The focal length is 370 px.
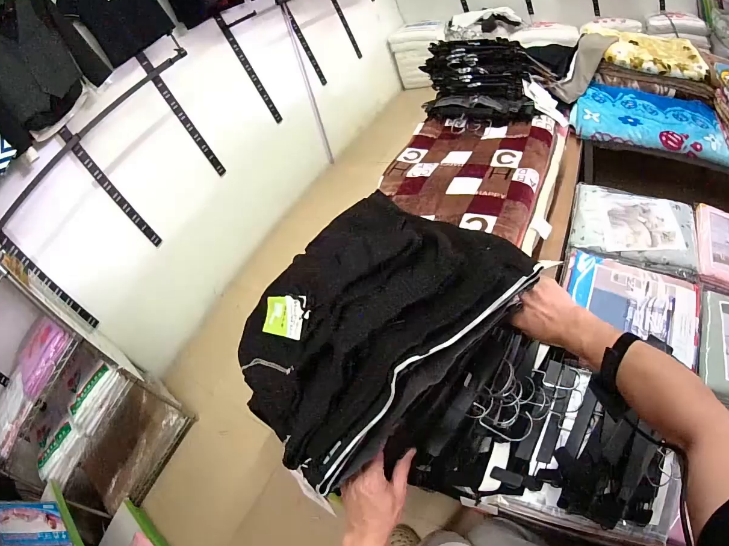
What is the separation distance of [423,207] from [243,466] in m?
1.471

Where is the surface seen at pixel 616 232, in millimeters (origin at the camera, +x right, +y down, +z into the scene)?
(660, -115, 802)

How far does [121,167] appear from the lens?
4.801 ft

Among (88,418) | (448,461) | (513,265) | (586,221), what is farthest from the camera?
(88,418)

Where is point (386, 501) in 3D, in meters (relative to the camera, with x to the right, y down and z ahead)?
(0.028, 0.279, 0.390)

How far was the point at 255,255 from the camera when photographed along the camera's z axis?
2220 millimetres

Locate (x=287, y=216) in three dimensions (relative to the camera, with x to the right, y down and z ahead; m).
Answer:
(-0.508, -0.383, 2.417)

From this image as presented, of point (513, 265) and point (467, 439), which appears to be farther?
point (467, 439)

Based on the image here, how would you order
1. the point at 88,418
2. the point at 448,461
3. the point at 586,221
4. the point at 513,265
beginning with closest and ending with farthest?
the point at 513,265
the point at 448,461
the point at 586,221
the point at 88,418

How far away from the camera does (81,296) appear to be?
4.818ft

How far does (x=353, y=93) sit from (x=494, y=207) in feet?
7.528

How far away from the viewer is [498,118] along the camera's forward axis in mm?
1078

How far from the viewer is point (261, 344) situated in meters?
0.720

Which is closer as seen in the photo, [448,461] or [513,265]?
[513,265]

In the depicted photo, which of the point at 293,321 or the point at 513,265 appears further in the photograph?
the point at 293,321

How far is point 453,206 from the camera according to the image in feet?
2.893

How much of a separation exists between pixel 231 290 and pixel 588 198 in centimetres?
187.4

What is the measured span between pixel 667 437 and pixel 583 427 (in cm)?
28.2

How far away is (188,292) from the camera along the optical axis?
6.056ft

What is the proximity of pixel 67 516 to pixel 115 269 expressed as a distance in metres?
1.214

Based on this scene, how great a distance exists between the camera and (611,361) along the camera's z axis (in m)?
0.347

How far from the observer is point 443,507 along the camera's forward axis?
112.0cm

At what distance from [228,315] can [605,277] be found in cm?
184.0
